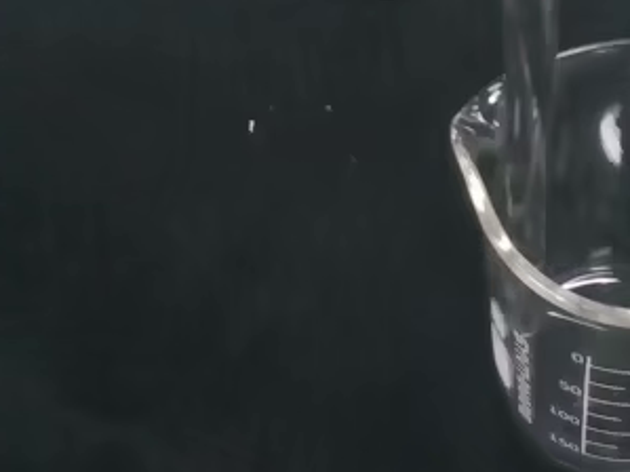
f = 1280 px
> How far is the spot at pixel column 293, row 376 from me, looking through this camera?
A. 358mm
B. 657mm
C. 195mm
A
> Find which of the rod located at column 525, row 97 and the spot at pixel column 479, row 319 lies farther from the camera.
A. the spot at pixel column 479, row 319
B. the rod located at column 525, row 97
A
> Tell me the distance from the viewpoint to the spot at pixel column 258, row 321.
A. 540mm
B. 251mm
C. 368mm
C
